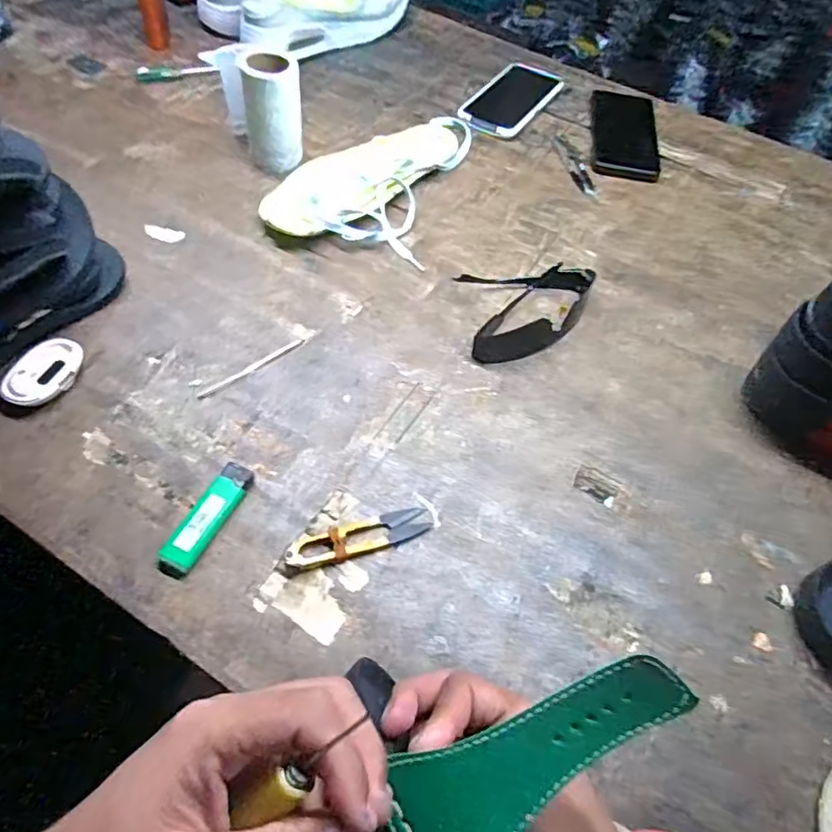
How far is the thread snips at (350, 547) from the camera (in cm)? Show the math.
Opposite edges: (282, 562), (431, 518)
Physical span across the view ≈ 10.7 cm
Span in pixels = sqrt((431 - 282)^2 + (562 - 518)^2) = 155 px
Focal length ≈ 610 px
Depth = focal length * physical span / span in pixels = 610 * 10.7 / 155 = 42.1 cm
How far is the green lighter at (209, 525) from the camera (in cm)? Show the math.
Opposite edges: (245, 468), (164, 574)
Physical span across the view ≈ 9.2 cm
Span in pixels = sqrt((245 - 164)^2 + (574 - 468)^2) = 133 px
Depth = focal length * physical span / span in pixels = 610 * 9.2 / 133 = 42.2 cm
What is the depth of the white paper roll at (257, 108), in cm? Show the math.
Opposite edges: (227, 45), (287, 173)
Physical span across the view ≈ 14.7 cm
Span in pixels = sqrt((287 - 227)^2 + (173 - 45)^2) = 141 px
Depth = focal length * physical span / span in pixels = 610 * 14.7 / 141 = 63.6 cm
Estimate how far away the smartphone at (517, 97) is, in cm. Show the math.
Opposite edges: (478, 131), (541, 69)
Physical span across the view ≈ 11.1 cm
Span in pixels = sqrt((541 - 478)^2 + (131 - 69)^2) = 88 px
Depth = focal length * physical span / span in pixels = 610 * 11.1 / 88 = 76.9 cm
